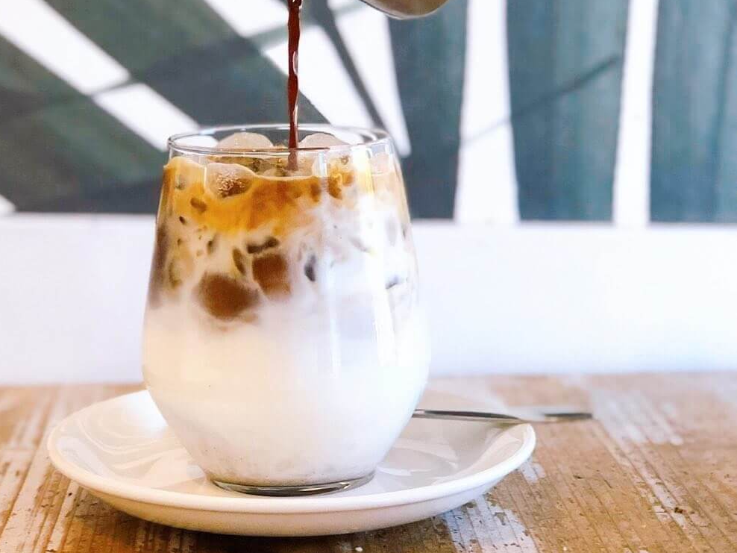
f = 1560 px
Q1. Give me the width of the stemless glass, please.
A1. ~3 inches

